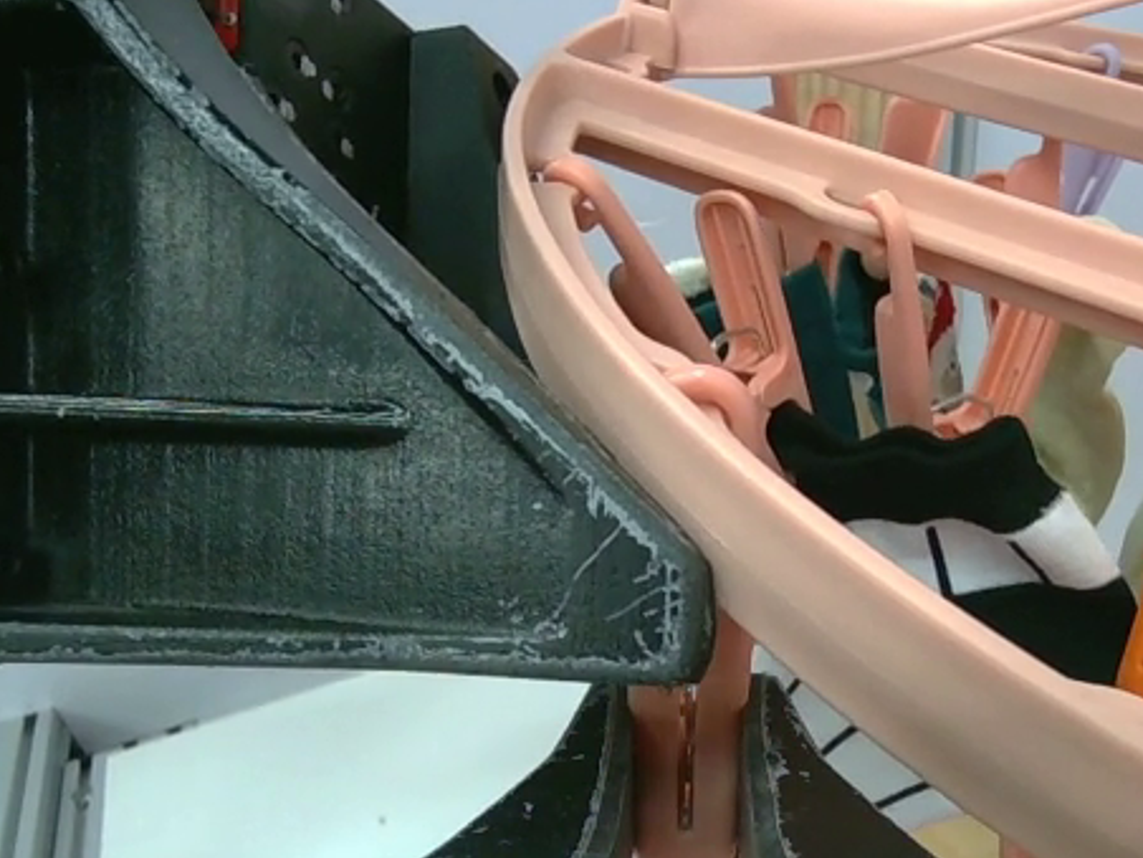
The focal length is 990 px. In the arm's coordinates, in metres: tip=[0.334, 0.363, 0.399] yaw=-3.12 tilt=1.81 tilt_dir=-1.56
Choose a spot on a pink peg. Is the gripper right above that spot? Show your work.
Pink peg: at (684, 790)
Spot straight below the gripper: (696, 702)
Offset right in the image ≈ -0.001 m
Offset up in the image ≈ -0.024 m
Image right, in the arm's axes = (cos(yaw), sin(yaw)) = (cos(-3.12), sin(-3.12)) = (-1.000, -0.022)
Image up, in the arm's axes = (-sin(yaw), cos(yaw)) = (0.022, -1.000)
Move = offset right × image right + offset up × image up = -0.001 × (-1.000, -0.022) + (-0.024) × (0.022, -1.000) = (0.000, 0.024) m
Target = tip + move = (0.334, 0.363) + (0.000, 0.024) = (0.334, 0.387) m
Distance to move = √(0.000² + 0.024²) = 0.024 m
Lined up (within 0.02 m)? 0.024 ≥ 0.02, so no
